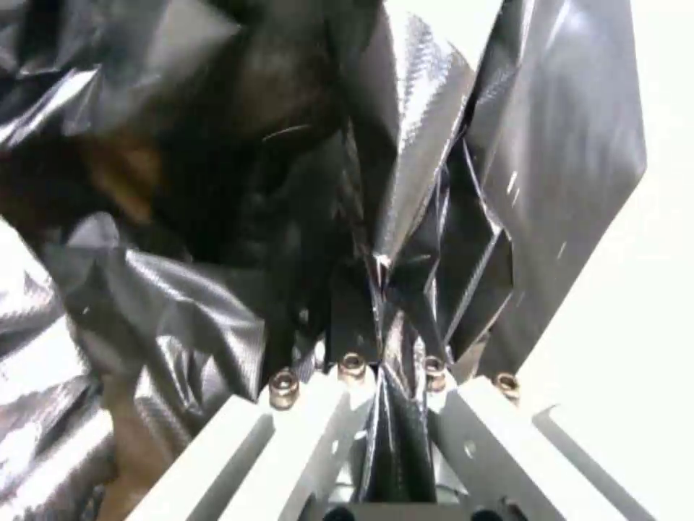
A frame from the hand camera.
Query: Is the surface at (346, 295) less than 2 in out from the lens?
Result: no
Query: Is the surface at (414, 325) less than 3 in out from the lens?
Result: no
